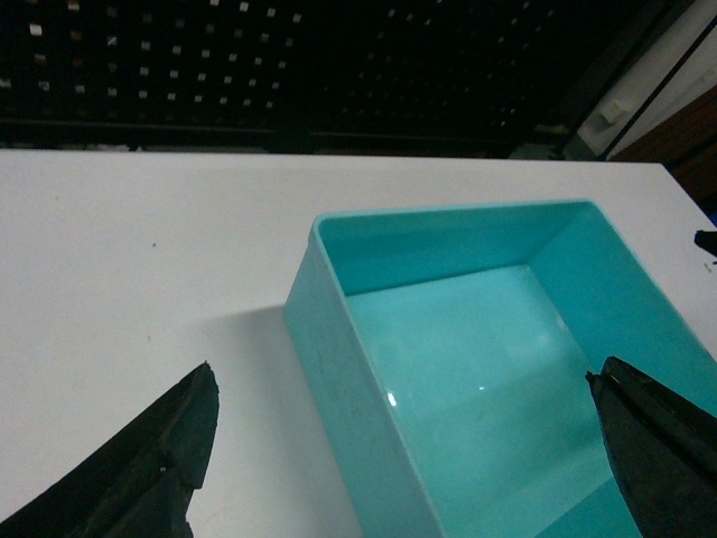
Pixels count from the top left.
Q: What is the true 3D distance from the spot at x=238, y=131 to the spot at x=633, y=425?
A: 707 millimetres
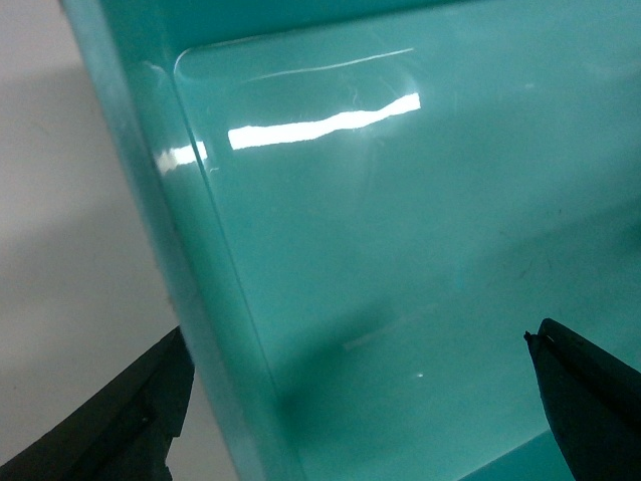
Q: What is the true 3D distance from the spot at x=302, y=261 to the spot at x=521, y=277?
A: 109 millimetres
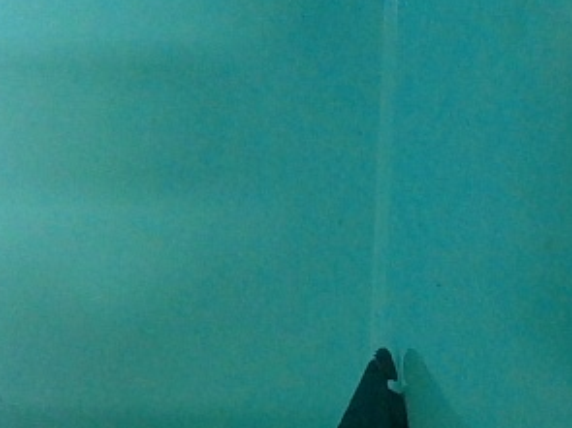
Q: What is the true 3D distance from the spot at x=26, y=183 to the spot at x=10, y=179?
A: 3 millimetres
